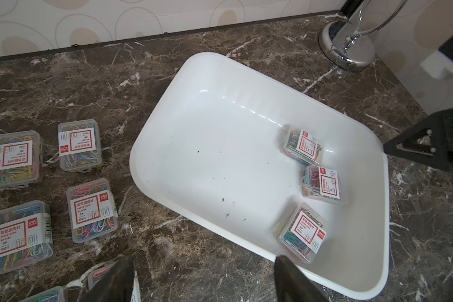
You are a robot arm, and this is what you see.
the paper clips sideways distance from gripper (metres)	right 0.194
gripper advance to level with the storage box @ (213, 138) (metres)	0.247
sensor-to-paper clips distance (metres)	0.307
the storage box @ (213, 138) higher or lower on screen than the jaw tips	higher
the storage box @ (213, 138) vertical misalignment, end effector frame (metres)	down 0.028
